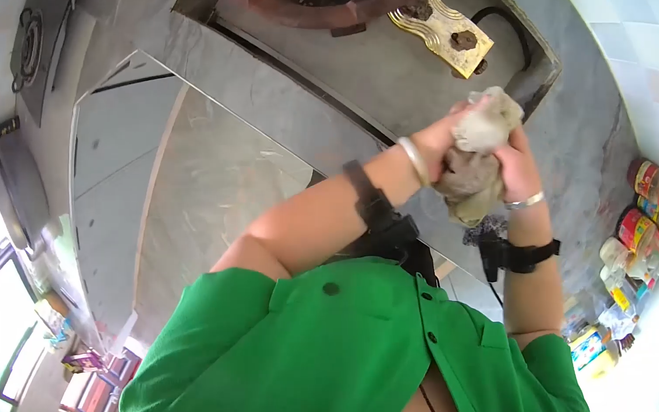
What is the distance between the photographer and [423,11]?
1.143ft

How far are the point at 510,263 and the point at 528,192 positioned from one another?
0.324 ft

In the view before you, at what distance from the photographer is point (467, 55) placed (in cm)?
37.5

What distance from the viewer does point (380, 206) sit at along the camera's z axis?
290 mm

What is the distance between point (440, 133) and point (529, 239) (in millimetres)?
179

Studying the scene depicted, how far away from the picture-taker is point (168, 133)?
1.289m

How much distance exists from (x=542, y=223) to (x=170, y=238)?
195.8 cm

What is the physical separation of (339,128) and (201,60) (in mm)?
280

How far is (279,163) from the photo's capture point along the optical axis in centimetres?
132.7

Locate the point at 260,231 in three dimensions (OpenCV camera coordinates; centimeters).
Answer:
(-7.6, 2.8, 29.1)

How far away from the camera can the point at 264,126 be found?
0.437 metres

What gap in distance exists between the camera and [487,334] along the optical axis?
0.198 metres

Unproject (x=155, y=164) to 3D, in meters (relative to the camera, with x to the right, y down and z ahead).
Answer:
(-1.018, -0.221, 1.325)

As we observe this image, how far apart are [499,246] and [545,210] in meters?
0.079

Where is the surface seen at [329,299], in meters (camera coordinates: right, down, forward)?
(0.000, 0.072, 0.201)

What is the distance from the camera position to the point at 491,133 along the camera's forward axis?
9.29 inches

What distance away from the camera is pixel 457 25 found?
1.159ft
